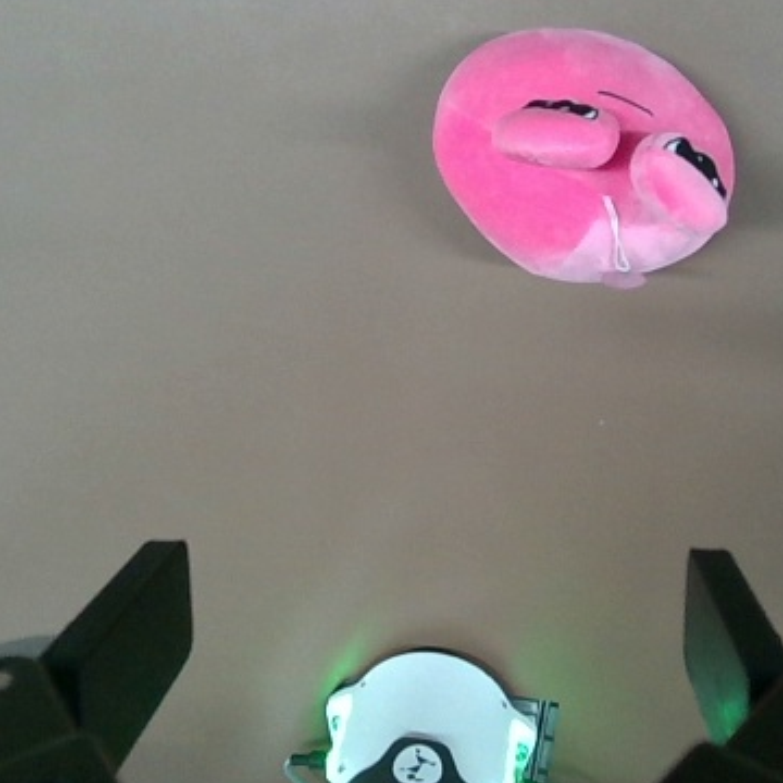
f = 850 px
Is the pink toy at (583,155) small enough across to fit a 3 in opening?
No.
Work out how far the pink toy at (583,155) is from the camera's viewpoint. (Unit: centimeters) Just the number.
40.7
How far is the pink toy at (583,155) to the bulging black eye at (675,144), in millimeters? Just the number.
52
